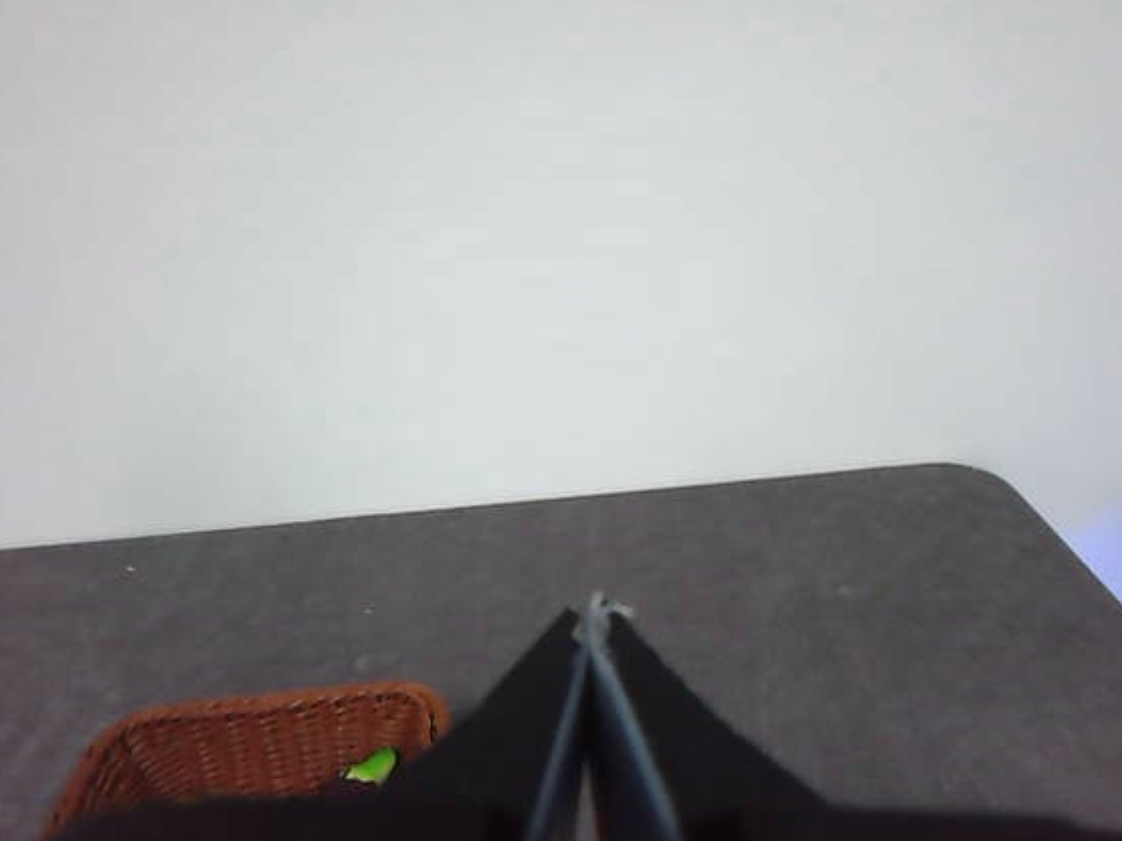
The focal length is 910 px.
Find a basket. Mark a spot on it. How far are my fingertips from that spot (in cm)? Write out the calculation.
Where the fingertips would meet: pixel (599, 627), depth ≈ 13.4 cm
Basket: pixel (243, 749), depth ≈ 52.1 cm
Forward = object depth - fingertip depth = 52.1 - 13.4 = 38.7 cm
Right of the fingertips ≈ -20.3 cm
Down from the fingertips ≈ 14.3 cm
Total distance = √(forward² + right² + down²) = √(38.7² + (-20.3)² + 14.3²) = 46.0 cm
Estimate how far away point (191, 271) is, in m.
0.688
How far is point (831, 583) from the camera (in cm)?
69.4
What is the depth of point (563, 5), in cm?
62.7
